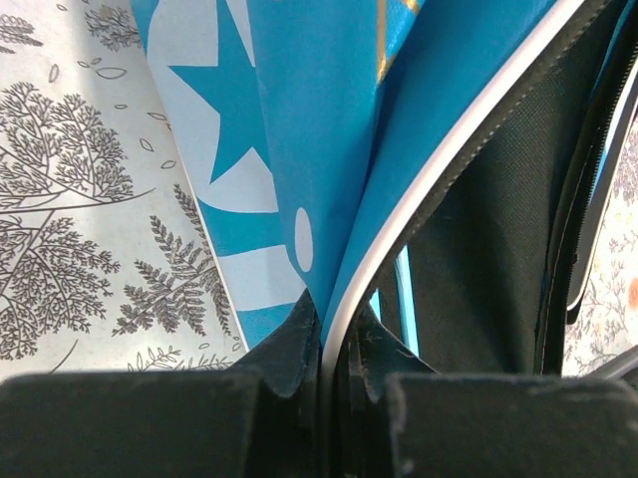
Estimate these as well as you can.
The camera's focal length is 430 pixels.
**distance camera the point at (x=189, y=108)
A rough figure will do. Reply in plain English.**
Its depth is about 20 cm.

**What distance is there between the point at (x=0, y=30) and the point at (x=514, y=60)? A rough figure will do. Reply in plain English.**
It's about 19 cm.

**From where this photo was taken, how far away is the point at (x=0, y=30)? A rough figure will do. Reply in plain English.**
Its depth is about 17 cm.

**Of the two, the point at (x=514, y=60) and the point at (x=185, y=122), which one is farther back? Reply in plain English.**
The point at (x=185, y=122), by depth.

**What's the camera depth reading for the point at (x=206, y=26)? A rough figure will do. Reply in plain English.**
Approximately 19 cm.

